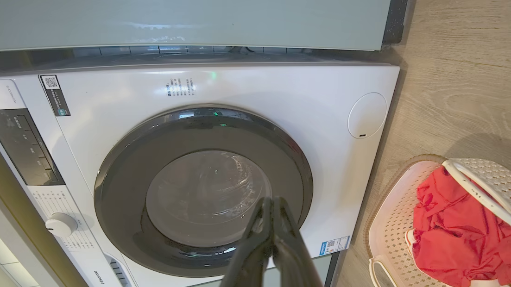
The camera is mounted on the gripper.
Query: open gripper how much for the round knob at (61, 223)? Tell me briefly.
Result: Close to 5.3 cm.
Query: Distance, the round knob at (61, 223) to the washing machine at (148, 141)? Tell me briefly.
Result: Straight line: 27.5 cm.
